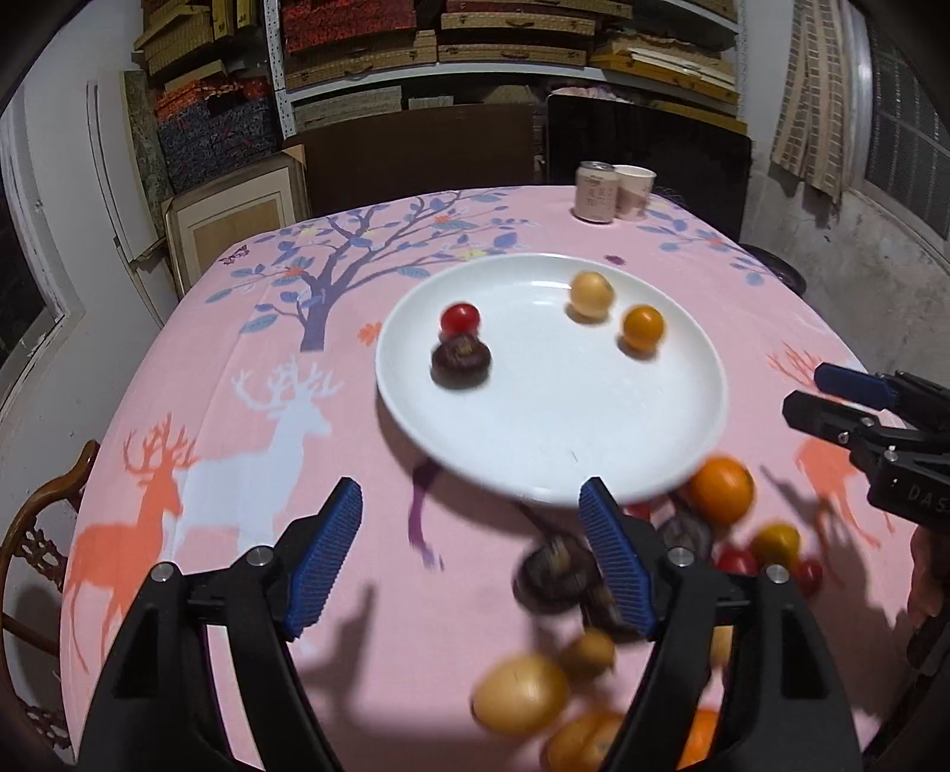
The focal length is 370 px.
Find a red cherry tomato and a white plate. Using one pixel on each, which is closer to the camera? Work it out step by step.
Red cherry tomato: at (460, 317), depth ≈ 27.6 cm
White plate: at (565, 411), depth ≈ 24.3 cm
Comparison: 24.3 < 27.6
Answer: white plate
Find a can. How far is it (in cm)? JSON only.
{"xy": [598, 183], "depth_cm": 44.5}
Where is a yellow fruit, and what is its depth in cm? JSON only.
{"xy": [526, 692], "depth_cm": 11.0}
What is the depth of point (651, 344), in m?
0.26
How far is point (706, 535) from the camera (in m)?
0.16
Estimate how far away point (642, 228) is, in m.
0.48
